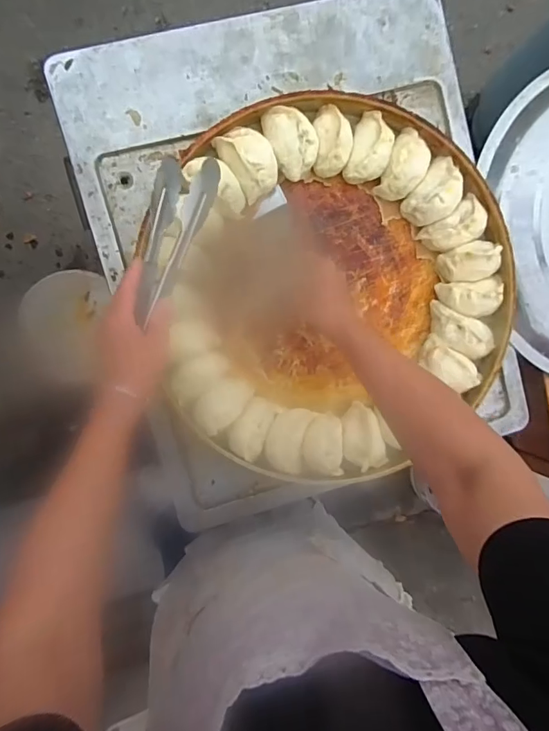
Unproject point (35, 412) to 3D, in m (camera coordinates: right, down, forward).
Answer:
(-0.746, 0.145, 1.395)

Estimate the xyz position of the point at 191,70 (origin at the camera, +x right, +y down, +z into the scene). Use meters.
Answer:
(-0.125, -0.444, 0.674)

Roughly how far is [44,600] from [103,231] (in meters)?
0.510

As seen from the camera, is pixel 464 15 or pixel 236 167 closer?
pixel 236 167

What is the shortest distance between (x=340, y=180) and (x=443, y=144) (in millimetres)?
157

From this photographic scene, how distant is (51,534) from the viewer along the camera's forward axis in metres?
0.372

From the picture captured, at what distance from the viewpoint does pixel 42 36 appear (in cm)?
127.2

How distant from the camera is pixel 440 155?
0.671m

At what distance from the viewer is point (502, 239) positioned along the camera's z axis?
668 mm

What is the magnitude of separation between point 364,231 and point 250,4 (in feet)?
3.717

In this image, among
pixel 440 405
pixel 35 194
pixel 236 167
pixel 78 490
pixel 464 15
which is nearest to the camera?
pixel 78 490

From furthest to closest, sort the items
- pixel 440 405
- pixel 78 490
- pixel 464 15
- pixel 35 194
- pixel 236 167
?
1. pixel 464 15
2. pixel 35 194
3. pixel 236 167
4. pixel 440 405
5. pixel 78 490

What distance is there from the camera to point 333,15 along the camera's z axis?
0.699 metres

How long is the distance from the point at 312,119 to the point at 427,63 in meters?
0.234

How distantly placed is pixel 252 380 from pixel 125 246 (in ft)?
0.928

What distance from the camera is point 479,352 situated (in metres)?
0.674

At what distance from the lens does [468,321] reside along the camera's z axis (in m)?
0.673

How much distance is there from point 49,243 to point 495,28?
5.213ft

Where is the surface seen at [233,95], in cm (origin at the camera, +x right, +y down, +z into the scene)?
(-6.3, -41.5, 68.8)

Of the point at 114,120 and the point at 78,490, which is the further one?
the point at 114,120

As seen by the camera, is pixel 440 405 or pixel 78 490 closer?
pixel 78 490

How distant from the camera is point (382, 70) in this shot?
0.710m

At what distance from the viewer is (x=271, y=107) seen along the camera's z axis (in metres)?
0.623
